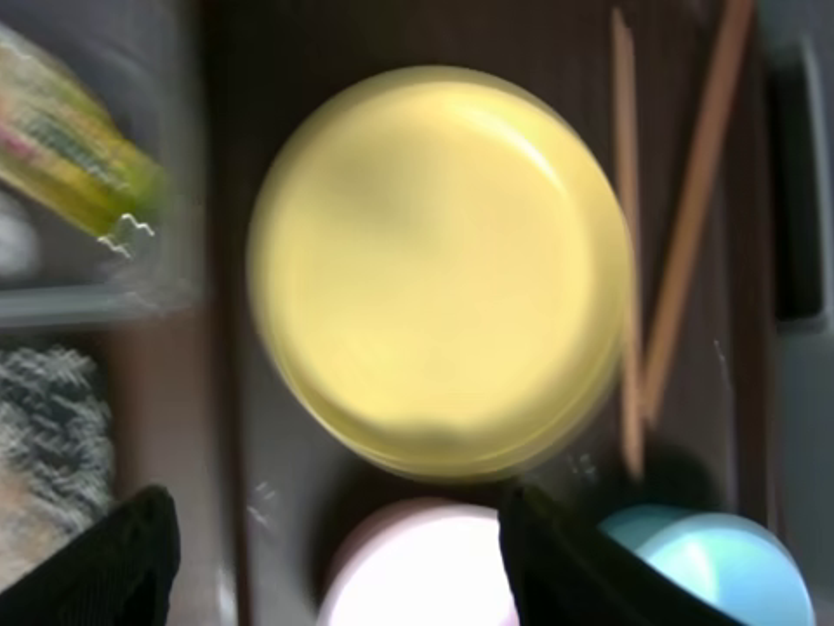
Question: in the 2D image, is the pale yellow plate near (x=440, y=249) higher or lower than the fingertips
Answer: higher

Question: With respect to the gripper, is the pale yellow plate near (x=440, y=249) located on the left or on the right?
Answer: right

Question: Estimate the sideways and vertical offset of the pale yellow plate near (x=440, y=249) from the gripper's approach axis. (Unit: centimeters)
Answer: 5.3 cm right, 2.2 cm down

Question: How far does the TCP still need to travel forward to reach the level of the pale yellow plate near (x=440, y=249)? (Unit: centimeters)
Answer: approx. 19.5 cm

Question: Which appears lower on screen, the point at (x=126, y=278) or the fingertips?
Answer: the fingertips

